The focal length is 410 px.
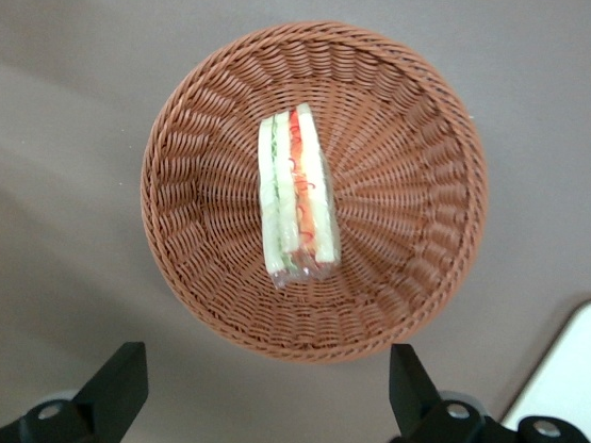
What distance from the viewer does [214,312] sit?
1.268 ft

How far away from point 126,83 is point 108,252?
0.172 m

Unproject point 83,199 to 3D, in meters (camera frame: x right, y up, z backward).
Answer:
(-0.215, 0.022, -0.420)

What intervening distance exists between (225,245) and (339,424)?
0.781 ft

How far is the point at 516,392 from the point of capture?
0.434m

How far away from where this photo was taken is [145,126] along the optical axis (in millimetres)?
399

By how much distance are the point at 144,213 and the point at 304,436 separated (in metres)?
0.302

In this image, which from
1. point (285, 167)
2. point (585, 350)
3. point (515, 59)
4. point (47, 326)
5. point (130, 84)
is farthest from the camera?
point (47, 326)

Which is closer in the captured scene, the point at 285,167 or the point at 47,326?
the point at 285,167

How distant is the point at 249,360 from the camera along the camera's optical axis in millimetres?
447

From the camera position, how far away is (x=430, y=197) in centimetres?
38.3

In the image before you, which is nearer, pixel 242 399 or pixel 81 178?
pixel 81 178

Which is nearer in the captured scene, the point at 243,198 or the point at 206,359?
the point at 243,198

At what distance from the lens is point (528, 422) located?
3.85 inches

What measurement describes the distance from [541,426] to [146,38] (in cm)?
40.9

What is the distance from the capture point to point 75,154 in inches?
16.15

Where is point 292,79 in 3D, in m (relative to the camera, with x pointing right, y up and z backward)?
(-0.003, 0.128, -0.371)

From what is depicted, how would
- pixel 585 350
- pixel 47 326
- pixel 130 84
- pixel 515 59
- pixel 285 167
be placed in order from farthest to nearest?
pixel 47 326 → pixel 585 350 → pixel 130 84 → pixel 515 59 → pixel 285 167

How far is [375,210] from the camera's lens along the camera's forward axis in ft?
1.272

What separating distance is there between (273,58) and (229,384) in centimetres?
34.0

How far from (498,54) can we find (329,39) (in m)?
0.161

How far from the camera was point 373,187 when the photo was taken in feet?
1.252

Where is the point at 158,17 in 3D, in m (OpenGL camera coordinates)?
(-0.126, 0.187, -0.376)
